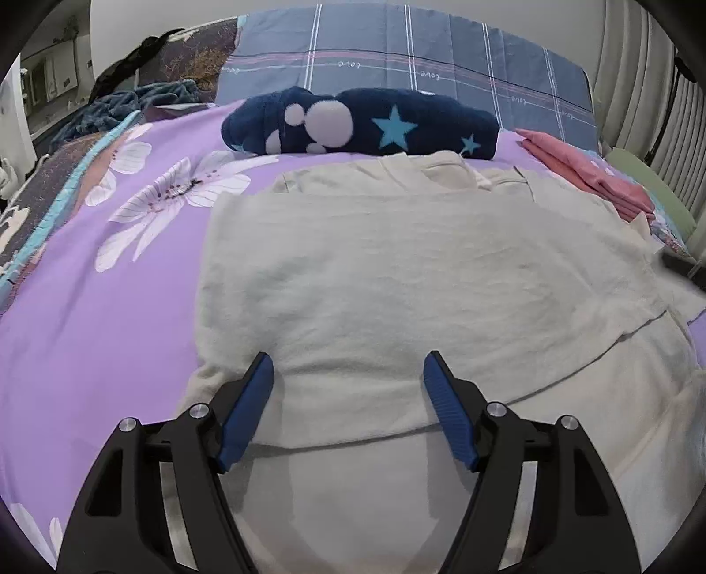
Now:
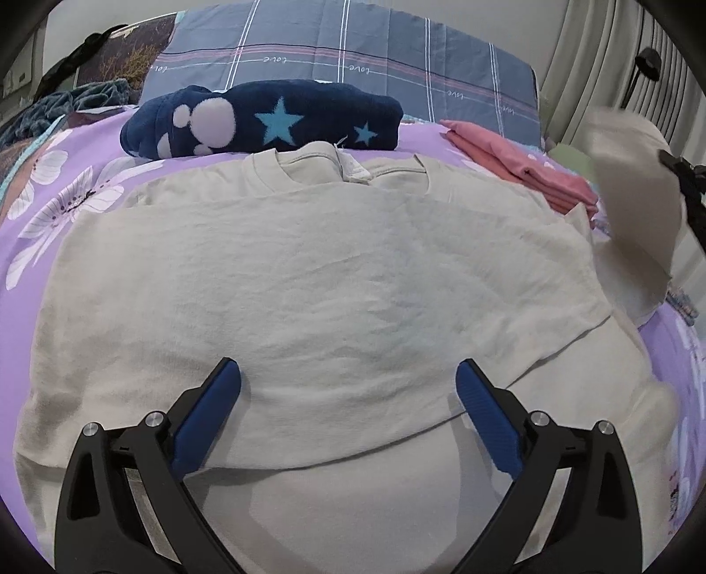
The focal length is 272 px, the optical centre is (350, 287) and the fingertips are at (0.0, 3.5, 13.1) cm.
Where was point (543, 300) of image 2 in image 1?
[619, 293]
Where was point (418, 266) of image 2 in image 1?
[543, 261]
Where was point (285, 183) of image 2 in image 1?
[431, 185]
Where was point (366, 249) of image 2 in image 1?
[512, 244]
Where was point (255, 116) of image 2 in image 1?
[372, 121]
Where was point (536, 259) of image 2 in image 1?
[614, 259]
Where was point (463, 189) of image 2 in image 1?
[556, 198]
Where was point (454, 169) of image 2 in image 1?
[545, 179]
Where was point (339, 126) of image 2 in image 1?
[449, 136]
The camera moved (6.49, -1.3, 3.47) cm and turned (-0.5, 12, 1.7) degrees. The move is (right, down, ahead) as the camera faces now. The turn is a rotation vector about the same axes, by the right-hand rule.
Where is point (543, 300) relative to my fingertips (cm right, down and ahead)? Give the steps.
Same point in image 1: (619, 293)
Lens distortion: too large to triangulate
Depth by eye ≈ 15.9 cm
Right of the camera ≈ 13.9 cm
Down from the camera ≈ 1.0 cm
From the fingertips = (right, down, depth) - fingertips = (13.9, 1.0, 15.9) - (0.0, 3.5, 13.1) = (13.9, -2.5, 2.8) cm
Between the fingers? no
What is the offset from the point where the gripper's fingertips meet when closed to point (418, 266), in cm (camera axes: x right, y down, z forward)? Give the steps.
Same point in image 1: (543, 261)
Lens distortion: too large to triangulate
Depth by eye ≈ 15.1 cm
Right of the camera = (x - centre x) · depth / focal length = (418 - 350) · 15.1 / 272 = 3.8 cm
Down from the camera = (y - centre y) · depth / focal length = (266 - 287) · 15.1 / 272 = -1.2 cm
From the fingertips = (right, down, depth) - fingertips = (3.8, -1.2, 15.1) - (0.0, 3.5, 13.1) = (3.8, -4.7, 2.0) cm
Between the fingers? no
